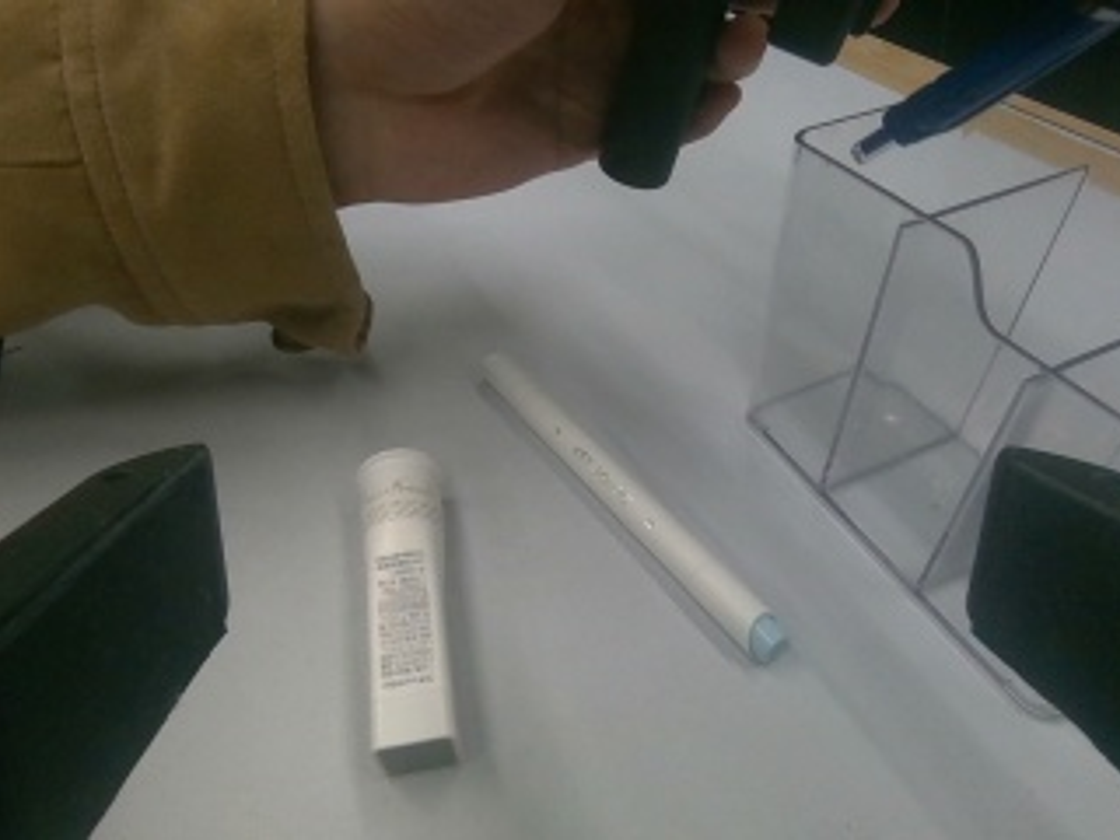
Prompt: If a strip of tape covers one side edge of the picture far enough to hide the white pen at (726, 596) but not the blue click pen at (1023, 61), which edge is it on: left or right? Format: JSON
Response: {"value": "left"}

Prompt: Which way must the camera pan, left or right, for the organizer at (971, 334) to leave the frame without ever passing the middle? Format: JSON
Response: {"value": "left"}

Prompt: Rotate the picture 90 degrees anticlockwise: which edge, bottom or top, is the organizer at (971, 334) now closer to? Format: JSON
Response: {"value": "top"}

Prompt: Suppose the picture is drawn on a screen starting at its bottom row. Which shows up first, the white pen at (726, 596) or the blue click pen at (1023, 61)? Format: JSON
Response: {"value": "the white pen"}

